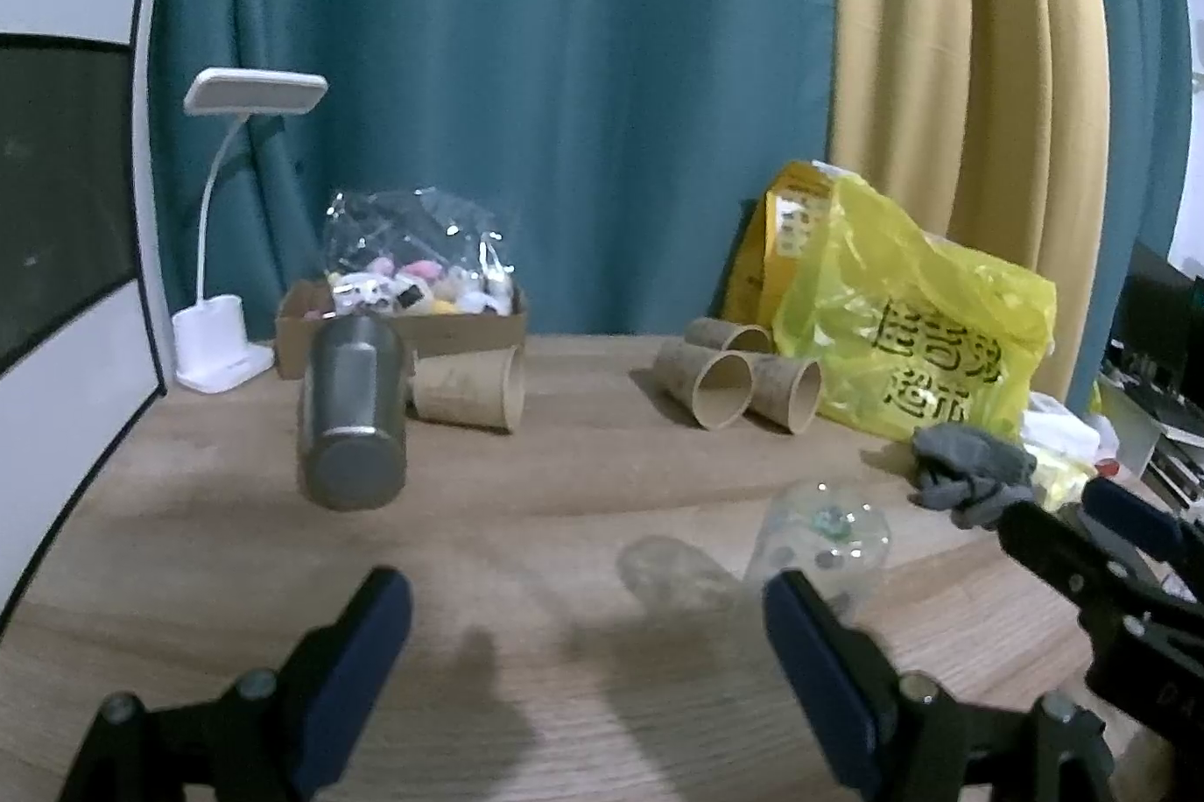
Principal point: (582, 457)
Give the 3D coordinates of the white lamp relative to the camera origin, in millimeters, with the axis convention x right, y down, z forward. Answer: (-389, -91, 474)
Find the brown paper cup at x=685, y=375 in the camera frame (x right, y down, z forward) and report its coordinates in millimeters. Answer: (93, -59, 485)
